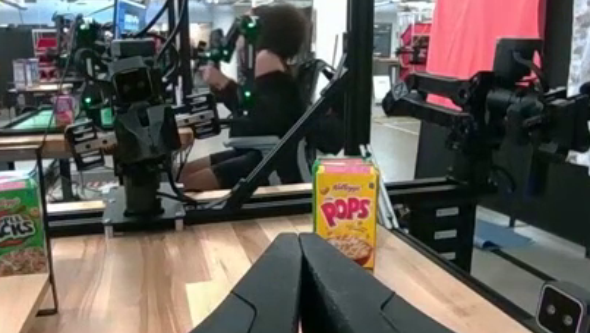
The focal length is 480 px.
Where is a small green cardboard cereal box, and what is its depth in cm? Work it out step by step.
Location: (3, 200)
Edges: (1, 180), (12, 275)
Span in pixels = sqrt((12 - 1)^2 + (275 - 180)^2) = 96 px
True span ≈ 10.1 cm
Depth = focal length * true span / span in pixels = 480 * 10.1 / 96 = 50.5 cm
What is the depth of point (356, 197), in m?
0.60
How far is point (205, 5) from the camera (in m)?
4.42
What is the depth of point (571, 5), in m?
2.31
